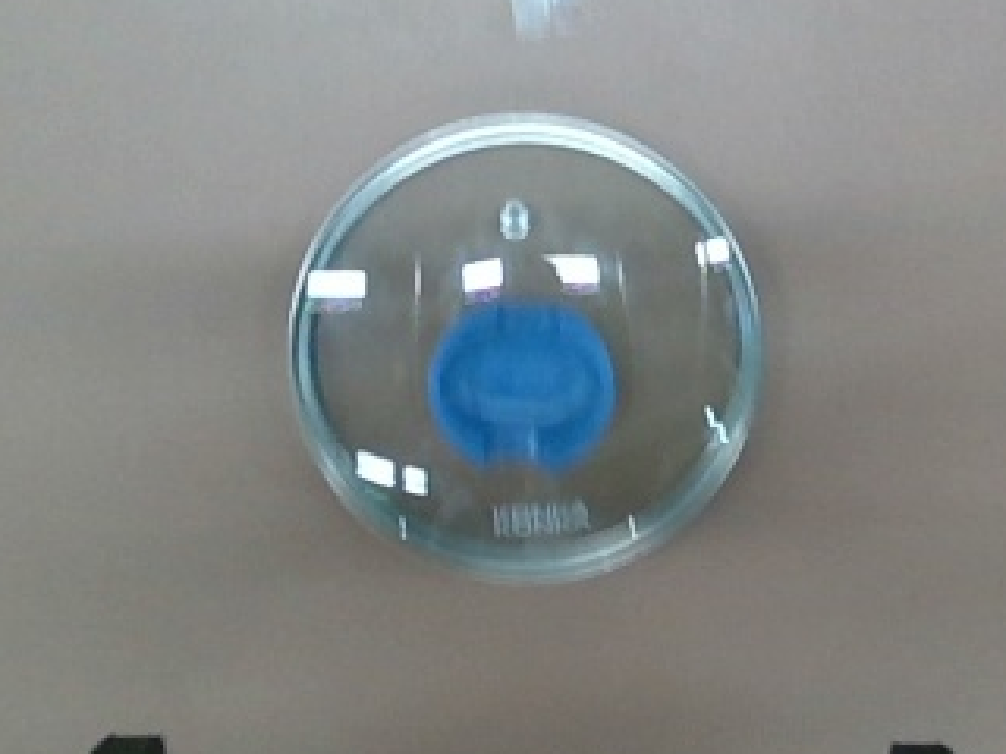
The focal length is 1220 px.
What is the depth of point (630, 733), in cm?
47.8
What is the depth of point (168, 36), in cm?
41.7
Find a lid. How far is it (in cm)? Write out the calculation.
Location: (526, 322)
Edge pixels: (293, 347), (759, 347)
Apparent size = 759 - 293 = 466 px
True size: about 16.8 cm
Distance from the camera = focal length * true size / apparent size = 1220 * 16.8 / 466 = 44.0 cm
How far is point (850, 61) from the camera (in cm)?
43.1
